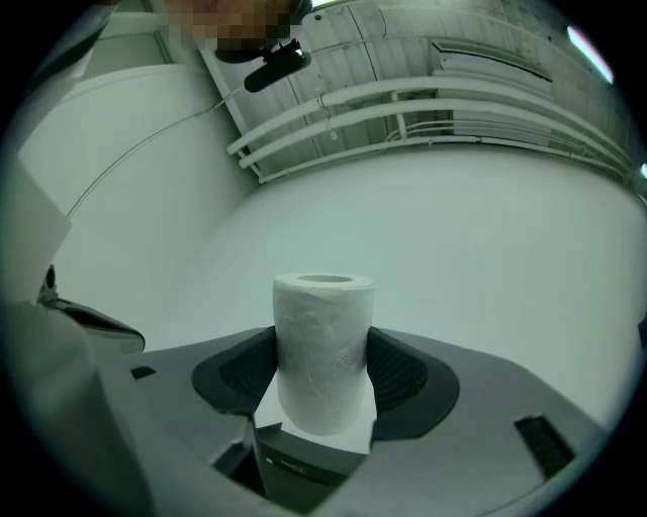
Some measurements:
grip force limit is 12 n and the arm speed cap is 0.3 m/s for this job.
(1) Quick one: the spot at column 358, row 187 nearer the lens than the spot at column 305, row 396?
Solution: No
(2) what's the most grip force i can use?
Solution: 12 n
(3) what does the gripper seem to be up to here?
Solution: it's holding a roll of white paper between its jaws, probably to move it somewhere.
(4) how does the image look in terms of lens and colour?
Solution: fisheye view with a greenish tint
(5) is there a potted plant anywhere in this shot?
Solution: no, there's no potted plant in view.
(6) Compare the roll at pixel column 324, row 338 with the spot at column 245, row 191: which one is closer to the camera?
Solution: The roll at pixel column 324, row 338
